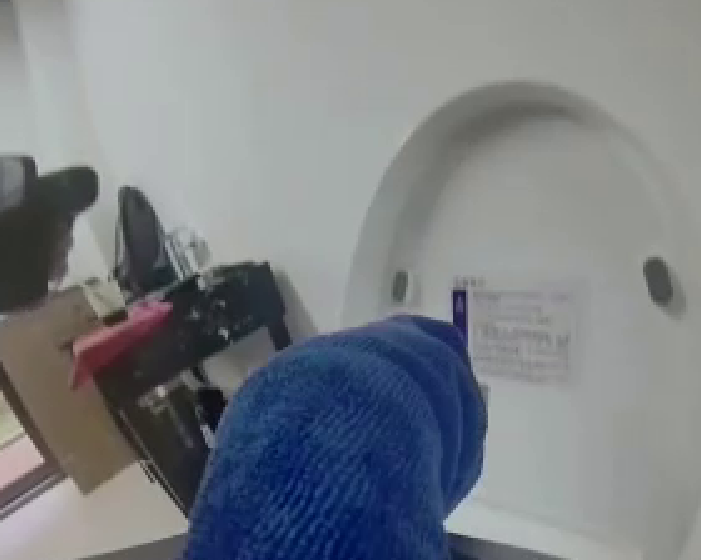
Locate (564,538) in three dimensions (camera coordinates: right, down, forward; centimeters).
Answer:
(26.2, 30.1, 35.8)

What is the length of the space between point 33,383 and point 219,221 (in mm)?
1542

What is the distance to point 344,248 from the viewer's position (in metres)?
0.659

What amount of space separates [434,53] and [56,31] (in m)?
1.825

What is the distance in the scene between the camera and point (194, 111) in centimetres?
79.0

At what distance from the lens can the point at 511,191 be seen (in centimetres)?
36.0

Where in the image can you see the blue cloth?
[341, 528]

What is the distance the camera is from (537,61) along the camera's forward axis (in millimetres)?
305

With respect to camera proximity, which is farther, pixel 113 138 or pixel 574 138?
pixel 113 138

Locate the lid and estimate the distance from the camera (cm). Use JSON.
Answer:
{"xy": [554, 341], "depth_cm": 36.3}

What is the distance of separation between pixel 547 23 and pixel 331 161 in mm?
359

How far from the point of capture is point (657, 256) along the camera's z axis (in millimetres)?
280

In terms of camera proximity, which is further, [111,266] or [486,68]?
[111,266]

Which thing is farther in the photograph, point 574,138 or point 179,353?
point 179,353

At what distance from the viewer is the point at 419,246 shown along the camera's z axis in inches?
17.65

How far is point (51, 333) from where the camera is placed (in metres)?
1.568

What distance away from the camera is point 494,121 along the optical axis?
13.73 inches

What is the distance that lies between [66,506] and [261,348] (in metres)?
1.757

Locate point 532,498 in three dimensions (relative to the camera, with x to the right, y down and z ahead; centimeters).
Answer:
(23.3, 26.9, 40.4)
